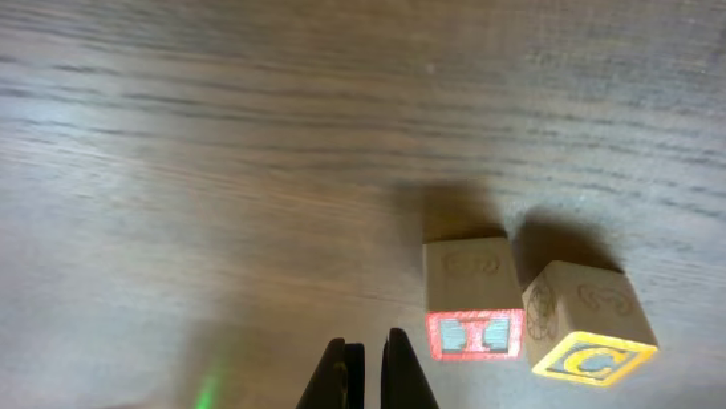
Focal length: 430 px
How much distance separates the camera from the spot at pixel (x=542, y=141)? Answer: From the viewpoint of this photo, the spot at pixel (x=542, y=141) is 4.8 inches away.
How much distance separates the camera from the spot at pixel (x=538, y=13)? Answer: From the viewpoint of this photo, the spot at pixel (x=538, y=13) is 4.0 inches away.
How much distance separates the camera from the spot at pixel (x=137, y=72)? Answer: From the viewpoint of this photo, the spot at pixel (x=137, y=72) is 4.7 inches away.
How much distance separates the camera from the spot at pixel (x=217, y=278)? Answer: From the viewpoint of this photo, the spot at pixel (x=217, y=278) is 7.1 inches away.
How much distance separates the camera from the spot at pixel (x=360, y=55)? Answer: From the viewpoint of this photo, the spot at pixel (x=360, y=55) is 4.4 inches away.
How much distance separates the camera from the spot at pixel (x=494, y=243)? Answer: From the viewpoint of this photo, the spot at pixel (x=494, y=243) is 5.8 inches away.
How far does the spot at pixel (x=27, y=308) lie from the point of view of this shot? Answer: In camera coordinates, the spot at pixel (x=27, y=308) has a depth of 8.5 inches.
